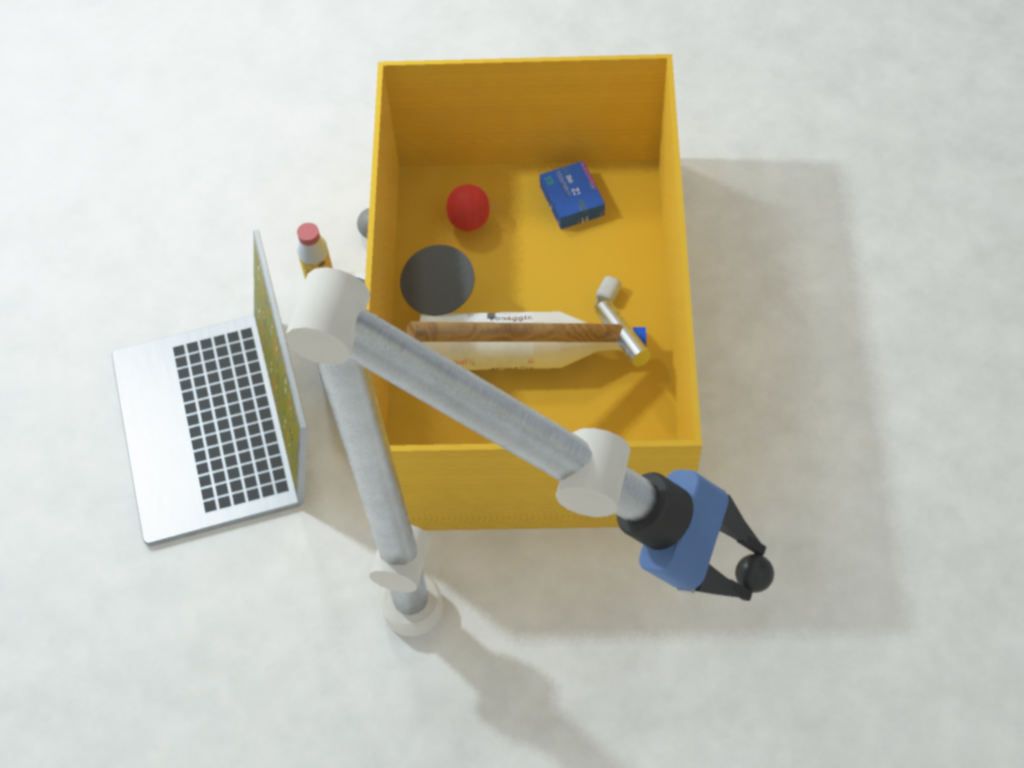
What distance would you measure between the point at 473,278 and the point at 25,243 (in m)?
0.682

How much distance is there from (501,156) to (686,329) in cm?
52.5

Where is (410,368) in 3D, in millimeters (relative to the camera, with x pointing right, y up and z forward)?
(-87, 13, 1265)

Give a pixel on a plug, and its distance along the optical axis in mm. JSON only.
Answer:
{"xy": [608, 290], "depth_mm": 2030}

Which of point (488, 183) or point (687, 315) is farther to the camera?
point (488, 183)

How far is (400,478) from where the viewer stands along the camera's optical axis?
69.15 inches

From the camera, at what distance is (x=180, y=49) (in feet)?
7.616

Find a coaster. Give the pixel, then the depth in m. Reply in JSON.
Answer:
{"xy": [437, 280], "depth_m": 1.977}

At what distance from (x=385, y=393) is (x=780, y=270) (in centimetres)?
58.5

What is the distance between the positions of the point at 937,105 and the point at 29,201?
1.365 meters

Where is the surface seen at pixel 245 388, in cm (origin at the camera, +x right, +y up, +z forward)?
(-36.1, -0.6, 198.6)

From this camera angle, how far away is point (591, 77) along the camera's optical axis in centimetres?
201.8

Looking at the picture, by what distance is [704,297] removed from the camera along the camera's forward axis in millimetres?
2050

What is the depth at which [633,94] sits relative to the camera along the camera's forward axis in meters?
2.048

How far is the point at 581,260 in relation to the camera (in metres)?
2.086

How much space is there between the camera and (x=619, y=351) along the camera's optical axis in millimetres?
2007

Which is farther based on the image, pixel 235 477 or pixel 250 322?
pixel 250 322

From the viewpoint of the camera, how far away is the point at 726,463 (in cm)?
191.8

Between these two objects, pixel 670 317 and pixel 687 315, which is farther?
pixel 670 317
